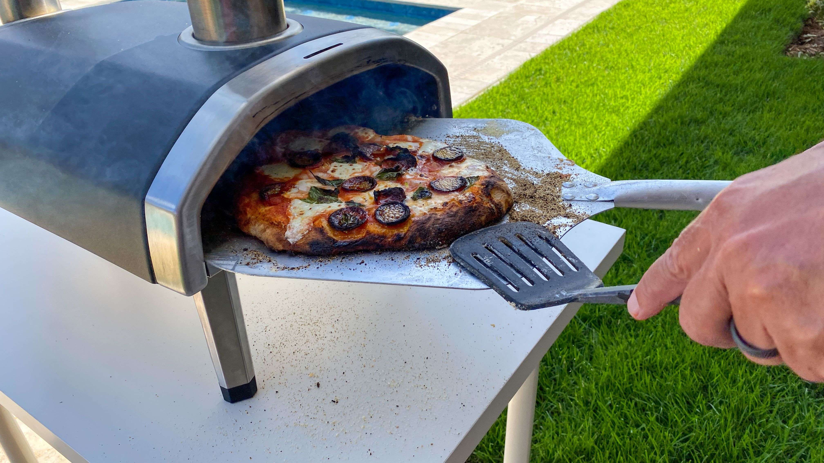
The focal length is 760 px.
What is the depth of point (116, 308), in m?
0.848
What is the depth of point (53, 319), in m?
0.826
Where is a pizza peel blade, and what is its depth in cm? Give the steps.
Pixel: (428, 260)
Endpoints: (210, 273), (606, 178)
Size in the image = √((606 - 210)² + (273 - 178)²) = 407 px
True size ≈ 36.8 cm
Depth = focal length · true size / size in the image = 760 · 36.8 / 407 = 68.7 cm
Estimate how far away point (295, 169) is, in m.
0.818
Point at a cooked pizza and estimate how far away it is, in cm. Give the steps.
Pixel: (367, 193)
Endpoints: (238, 195), (510, 193)
Size in the image = √((510 - 238)² + (195 - 193)²) = 272 px
True size ≈ 26.9 cm
Depth = focal length · true size / size in the image = 760 · 26.9 / 272 = 75.2 cm
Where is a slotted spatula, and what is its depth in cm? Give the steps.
Pixel: (531, 268)
Endpoints: (454, 241), (676, 302)
Size in the image = √((676 - 454)² + (302 - 241)²) = 230 px
True size ≈ 18.6 cm
Depth = focal length · true size / size in the image = 760 · 18.6 / 230 = 61.5 cm
